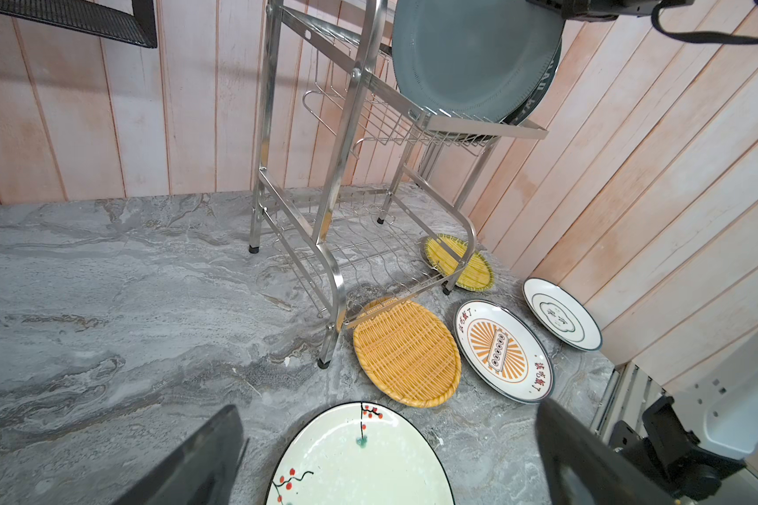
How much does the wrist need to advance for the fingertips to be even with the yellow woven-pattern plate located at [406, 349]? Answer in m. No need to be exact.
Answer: I'd say 0.29 m.
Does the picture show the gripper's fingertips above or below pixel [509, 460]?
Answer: The gripper's fingertips appear above pixel [509, 460] in the picture.
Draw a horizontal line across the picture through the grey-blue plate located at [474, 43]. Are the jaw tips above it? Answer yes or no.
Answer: No.
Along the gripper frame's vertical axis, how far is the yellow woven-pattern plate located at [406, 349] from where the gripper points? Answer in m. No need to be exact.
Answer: The TCP, moving up or down in the gripper frame to center on the yellow woven-pattern plate located at [406, 349], needs to go 0.25 m down.
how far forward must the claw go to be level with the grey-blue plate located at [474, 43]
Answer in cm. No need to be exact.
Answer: 38 cm forward.
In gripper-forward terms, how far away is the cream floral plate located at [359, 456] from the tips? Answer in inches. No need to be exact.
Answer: 6 in.
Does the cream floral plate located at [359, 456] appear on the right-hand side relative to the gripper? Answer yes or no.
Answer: No
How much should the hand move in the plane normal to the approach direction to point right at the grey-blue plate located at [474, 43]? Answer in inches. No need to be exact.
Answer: The sideways and vertical offset from the gripper's axis to the grey-blue plate located at [474, 43] is 4 in right and 5 in up.
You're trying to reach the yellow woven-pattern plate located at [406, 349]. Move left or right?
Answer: It's right for the yellow woven-pattern plate located at [406, 349].
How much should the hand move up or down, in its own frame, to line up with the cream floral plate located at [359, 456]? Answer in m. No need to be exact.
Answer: The gripper's vertical error to the cream floral plate located at [359, 456], expressed in its own frame, is 0.26 m down.
